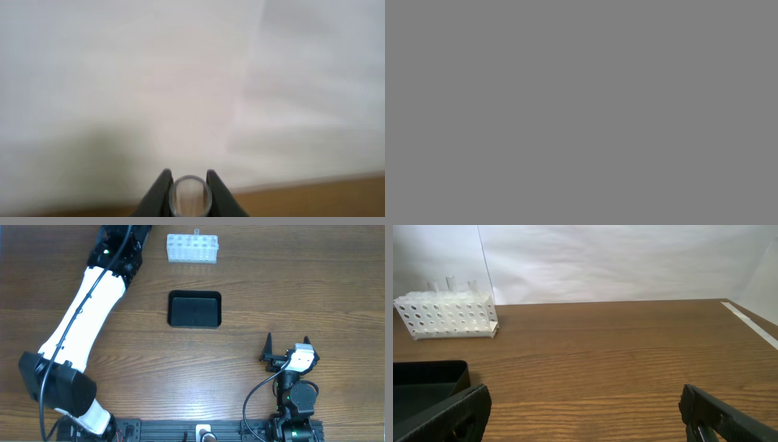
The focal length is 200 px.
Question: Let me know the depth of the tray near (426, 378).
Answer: ~33.1 centimeters.

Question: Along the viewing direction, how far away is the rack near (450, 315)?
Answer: ~42.0 centimeters.

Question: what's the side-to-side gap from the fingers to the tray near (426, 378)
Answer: Left by 28.1 centimeters.

